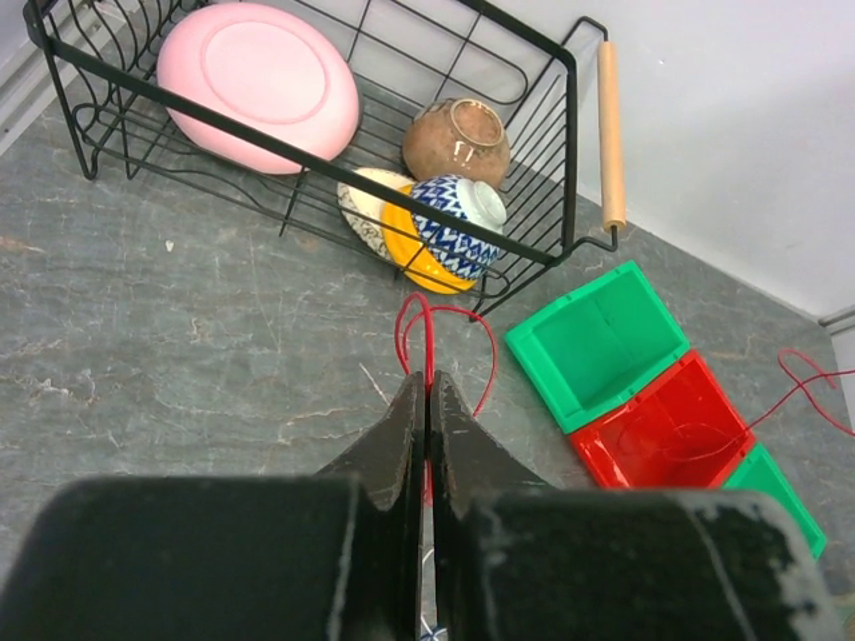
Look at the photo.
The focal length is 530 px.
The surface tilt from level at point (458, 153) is 37°.
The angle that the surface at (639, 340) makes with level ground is 88°.
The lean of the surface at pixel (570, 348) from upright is 89°.
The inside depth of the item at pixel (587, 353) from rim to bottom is 76 mm.
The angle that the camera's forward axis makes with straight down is 35°.
